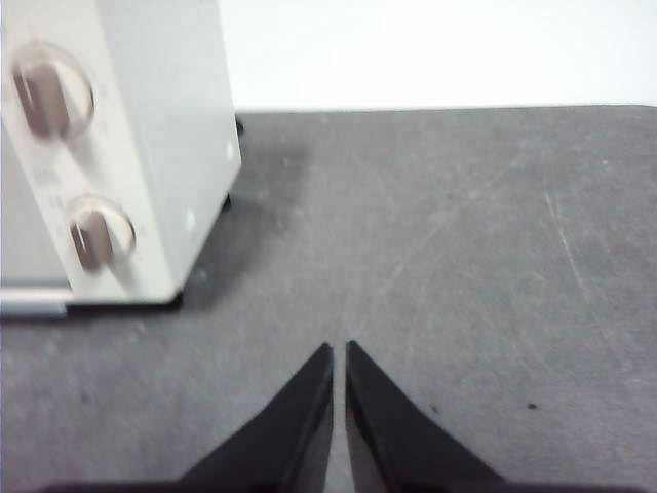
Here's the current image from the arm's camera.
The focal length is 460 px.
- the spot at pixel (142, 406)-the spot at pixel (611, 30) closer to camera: spot at pixel (142, 406)
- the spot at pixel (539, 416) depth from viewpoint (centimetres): 24.4
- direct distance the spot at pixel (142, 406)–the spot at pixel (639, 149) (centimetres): 57.6
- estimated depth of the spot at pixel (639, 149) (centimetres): 54.0
